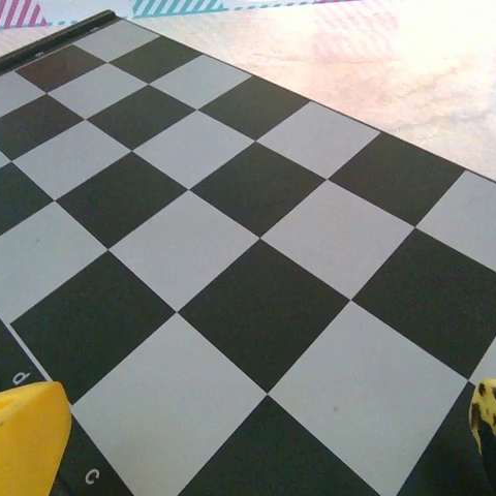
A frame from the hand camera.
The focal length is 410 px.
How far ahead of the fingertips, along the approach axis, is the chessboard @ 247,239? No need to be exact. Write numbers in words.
Seven centimetres
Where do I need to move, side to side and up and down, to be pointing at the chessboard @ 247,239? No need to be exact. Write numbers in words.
One centimetre left, one centimetre up
